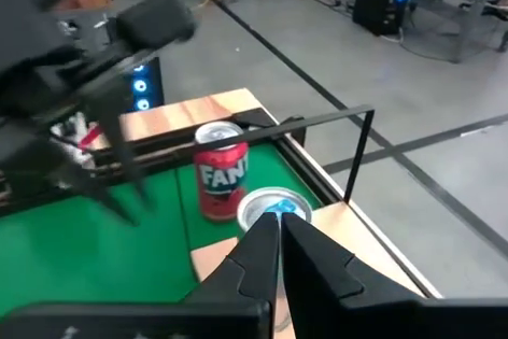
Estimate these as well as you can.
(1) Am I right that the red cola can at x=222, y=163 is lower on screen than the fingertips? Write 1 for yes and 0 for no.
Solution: 0
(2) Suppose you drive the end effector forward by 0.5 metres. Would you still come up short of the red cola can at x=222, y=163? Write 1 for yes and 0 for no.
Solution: 0
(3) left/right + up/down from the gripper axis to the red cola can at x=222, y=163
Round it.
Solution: Left: 2 inches; down: 3 inches
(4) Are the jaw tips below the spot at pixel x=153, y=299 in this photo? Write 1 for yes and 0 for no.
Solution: 0
